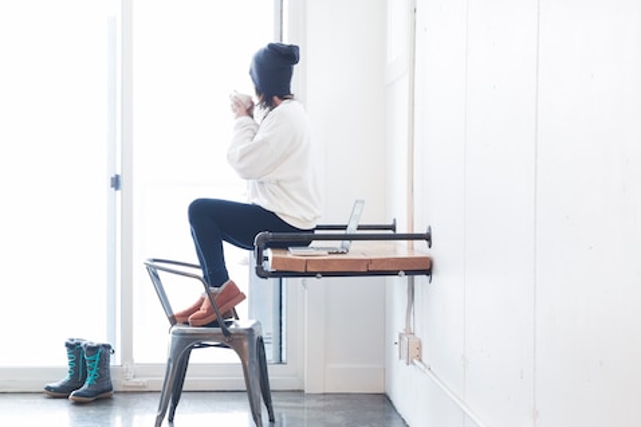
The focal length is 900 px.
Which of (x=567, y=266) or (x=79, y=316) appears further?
(x=79, y=316)

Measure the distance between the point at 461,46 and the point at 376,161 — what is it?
1.66m

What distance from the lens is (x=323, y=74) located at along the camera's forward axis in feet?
14.1

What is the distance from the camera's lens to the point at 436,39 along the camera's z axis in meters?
3.04

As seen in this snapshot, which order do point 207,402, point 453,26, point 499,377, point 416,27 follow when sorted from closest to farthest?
point 499,377 → point 453,26 → point 416,27 → point 207,402

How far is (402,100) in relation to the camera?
3747 millimetres

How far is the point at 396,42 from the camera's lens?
409 centimetres

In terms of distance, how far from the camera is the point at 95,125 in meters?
4.43

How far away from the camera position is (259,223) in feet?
11.7

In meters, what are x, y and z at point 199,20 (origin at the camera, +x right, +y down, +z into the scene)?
(-0.61, -0.96, 4.47)

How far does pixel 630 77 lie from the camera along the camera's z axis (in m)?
1.46

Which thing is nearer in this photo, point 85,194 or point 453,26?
point 453,26

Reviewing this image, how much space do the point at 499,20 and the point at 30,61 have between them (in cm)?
287

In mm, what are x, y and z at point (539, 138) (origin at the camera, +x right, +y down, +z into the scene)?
(470, -160, 1945)

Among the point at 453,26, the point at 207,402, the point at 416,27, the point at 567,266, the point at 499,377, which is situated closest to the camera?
the point at 567,266

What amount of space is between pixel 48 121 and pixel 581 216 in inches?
131

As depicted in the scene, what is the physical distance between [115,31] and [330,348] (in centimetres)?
187

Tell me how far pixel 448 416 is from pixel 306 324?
153 cm

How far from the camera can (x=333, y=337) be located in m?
4.31

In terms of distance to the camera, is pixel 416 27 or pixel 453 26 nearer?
pixel 453 26

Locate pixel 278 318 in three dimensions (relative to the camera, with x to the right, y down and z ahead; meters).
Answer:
(-0.21, 0.53, 4.52)

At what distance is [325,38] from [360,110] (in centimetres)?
38

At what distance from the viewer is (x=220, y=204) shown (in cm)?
354
